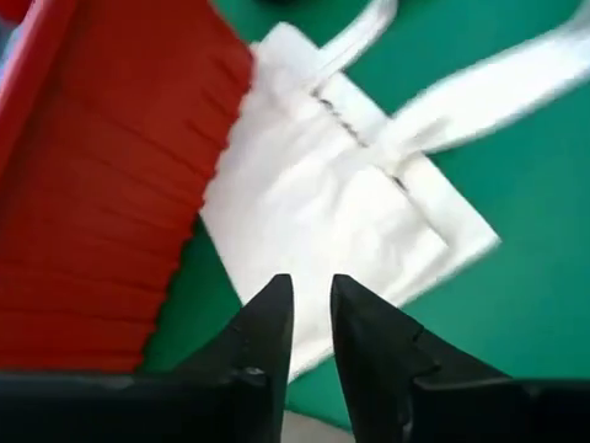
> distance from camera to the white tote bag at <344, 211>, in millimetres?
319
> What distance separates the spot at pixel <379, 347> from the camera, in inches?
2.7
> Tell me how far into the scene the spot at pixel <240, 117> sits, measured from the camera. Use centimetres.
40.7
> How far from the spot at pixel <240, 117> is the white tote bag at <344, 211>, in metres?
0.163
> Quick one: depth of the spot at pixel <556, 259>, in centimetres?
24.6
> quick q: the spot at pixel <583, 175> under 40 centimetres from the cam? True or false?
true
